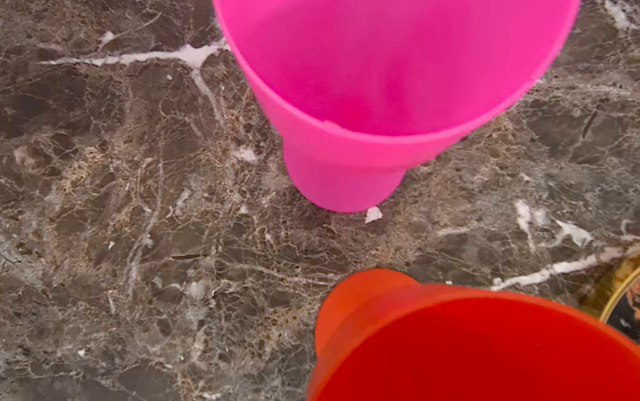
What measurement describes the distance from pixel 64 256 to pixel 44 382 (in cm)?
7.0

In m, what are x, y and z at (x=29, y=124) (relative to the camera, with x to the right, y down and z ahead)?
(-0.184, -0.045, 0.262)

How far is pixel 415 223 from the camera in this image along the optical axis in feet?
0.84

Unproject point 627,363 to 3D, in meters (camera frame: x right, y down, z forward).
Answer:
(0.057, 0.028, 0.086)

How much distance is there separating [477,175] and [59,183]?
0.824ft

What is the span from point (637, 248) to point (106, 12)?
0.34m

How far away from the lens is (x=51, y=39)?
0.880 ft

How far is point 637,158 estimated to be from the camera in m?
0.26

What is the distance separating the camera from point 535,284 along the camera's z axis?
0.830 feet

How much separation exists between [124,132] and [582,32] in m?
0.28

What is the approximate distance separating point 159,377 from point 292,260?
0.327ft

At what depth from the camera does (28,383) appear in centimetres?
24.7

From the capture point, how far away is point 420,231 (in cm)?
25.6

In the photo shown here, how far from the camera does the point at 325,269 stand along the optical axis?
0.834 ft

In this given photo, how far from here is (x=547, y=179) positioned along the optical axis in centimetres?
25.9

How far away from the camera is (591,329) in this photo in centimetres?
8.6

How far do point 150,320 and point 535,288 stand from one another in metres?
0.22

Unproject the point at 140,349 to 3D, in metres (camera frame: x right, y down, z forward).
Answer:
(-0.106, 0.082, 0.249)
